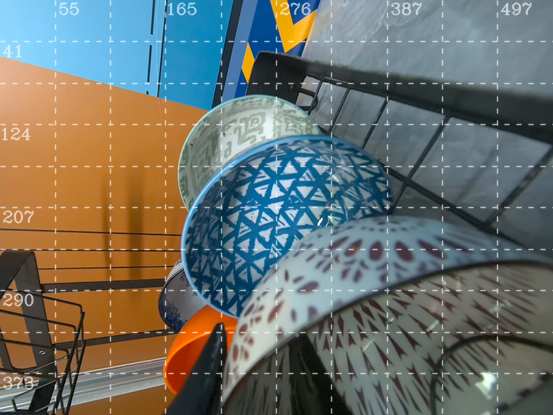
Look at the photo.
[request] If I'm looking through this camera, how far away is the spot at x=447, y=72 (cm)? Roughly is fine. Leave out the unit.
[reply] 13
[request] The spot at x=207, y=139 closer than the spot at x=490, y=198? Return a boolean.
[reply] false
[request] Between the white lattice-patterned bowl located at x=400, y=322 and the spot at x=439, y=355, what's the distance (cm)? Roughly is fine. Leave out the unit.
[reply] 2
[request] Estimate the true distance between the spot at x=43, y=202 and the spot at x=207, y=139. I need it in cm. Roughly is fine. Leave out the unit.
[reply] 28
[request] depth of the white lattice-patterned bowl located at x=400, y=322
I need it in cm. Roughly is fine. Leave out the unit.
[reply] 13
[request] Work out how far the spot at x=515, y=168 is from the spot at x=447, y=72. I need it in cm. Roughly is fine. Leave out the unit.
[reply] 6
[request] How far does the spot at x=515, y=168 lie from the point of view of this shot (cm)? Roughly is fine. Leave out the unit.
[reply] 11
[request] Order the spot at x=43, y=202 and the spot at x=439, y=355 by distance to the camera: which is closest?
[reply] spot at x=439, y=355
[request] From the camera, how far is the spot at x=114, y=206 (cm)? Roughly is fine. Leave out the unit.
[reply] 32
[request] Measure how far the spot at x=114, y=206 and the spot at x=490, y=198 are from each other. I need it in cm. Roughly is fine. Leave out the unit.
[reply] 39
